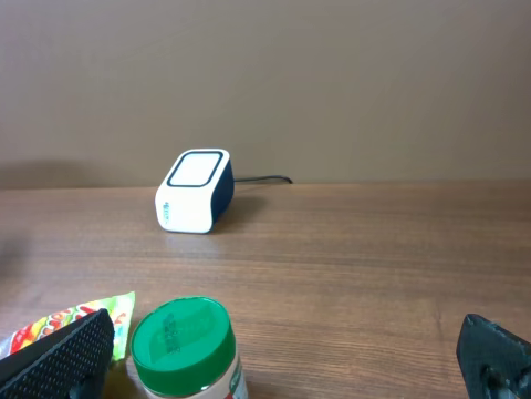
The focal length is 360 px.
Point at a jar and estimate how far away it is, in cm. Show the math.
Position in the image: (184, 345)
Endpoints: (131, 348), (237, 348)
Size in the image = 237 − 131 = 106 px
True size ≈ 6.6 cm
Distance = focal length × true size ÷ size in the image = 360 × 6.6 ÷ 106 = 22.4 cm
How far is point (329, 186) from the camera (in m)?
0.625
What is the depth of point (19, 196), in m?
0.735
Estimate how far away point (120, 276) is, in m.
0.444
